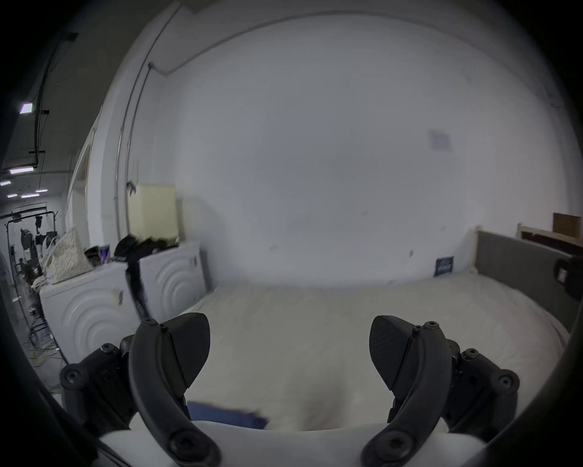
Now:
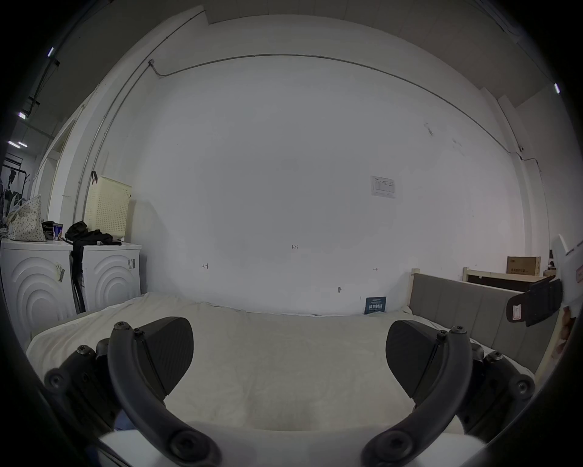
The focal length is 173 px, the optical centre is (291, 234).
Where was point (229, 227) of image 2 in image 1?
[292, 205]
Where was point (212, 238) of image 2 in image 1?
[276, 219]
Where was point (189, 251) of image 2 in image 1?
[254, 237]
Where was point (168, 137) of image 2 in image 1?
[199, 129]
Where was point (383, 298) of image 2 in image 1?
[451, 258]
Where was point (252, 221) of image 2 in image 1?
[316, 194]
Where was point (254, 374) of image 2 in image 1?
[357, 353]
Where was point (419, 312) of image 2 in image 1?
[485, 270]
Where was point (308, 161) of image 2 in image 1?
[360, 123]
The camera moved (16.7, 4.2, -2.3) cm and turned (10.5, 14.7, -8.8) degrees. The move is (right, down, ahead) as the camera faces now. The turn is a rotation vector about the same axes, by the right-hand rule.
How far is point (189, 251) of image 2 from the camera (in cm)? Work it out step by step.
Match in image 1: (254, 237)
Lens distortion: too large to triangulate
Depth ≈ 116.8 cm
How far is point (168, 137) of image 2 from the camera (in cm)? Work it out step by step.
Match in image 1: (199, 129)
Lens distortion: too large to triangulate
Depth ≈ 123.2 cm
